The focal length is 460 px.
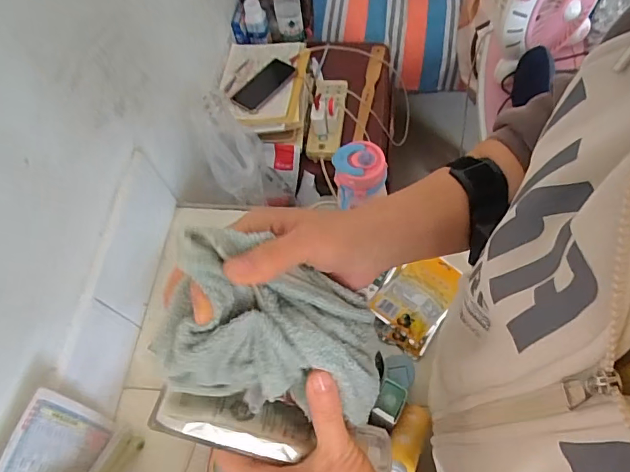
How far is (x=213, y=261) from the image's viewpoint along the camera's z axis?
0.257 metres

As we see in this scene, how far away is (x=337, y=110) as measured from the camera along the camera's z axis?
1039mm

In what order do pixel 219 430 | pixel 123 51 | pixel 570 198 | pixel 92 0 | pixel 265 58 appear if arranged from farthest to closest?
pixel 265 58, pixel 123 51, pixel 92 0, pixel 219 430, pixel 570 198

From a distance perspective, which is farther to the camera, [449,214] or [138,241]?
[138,241]

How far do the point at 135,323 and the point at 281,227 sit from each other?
55.2 centimetres

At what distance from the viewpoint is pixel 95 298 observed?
2.244 feet

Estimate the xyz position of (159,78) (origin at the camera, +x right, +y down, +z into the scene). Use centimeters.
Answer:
(-26.2, -27.0, 83.0)

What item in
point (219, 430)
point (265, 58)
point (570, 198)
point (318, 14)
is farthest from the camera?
point (318, 14)

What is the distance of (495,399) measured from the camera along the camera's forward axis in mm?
260

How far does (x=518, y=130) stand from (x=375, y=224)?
0.500 feet

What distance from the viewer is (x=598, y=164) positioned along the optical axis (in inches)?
7.83

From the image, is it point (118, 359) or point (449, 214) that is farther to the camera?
point (118, 359)

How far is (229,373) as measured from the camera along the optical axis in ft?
0.926

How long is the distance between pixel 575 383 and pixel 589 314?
3.3cm

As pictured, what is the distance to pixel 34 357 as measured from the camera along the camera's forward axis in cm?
59.4

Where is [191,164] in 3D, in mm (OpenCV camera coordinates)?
(-231, -138, 919)

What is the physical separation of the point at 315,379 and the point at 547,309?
144mm

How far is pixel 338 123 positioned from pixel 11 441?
2.587ft

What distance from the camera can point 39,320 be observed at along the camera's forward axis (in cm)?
60.2

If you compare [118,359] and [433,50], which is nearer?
[118,359]

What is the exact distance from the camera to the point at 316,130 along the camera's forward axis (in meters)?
1.050

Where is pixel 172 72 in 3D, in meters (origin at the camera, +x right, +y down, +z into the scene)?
(-0.251, -0.294, 0.868)

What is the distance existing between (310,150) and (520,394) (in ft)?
2.899
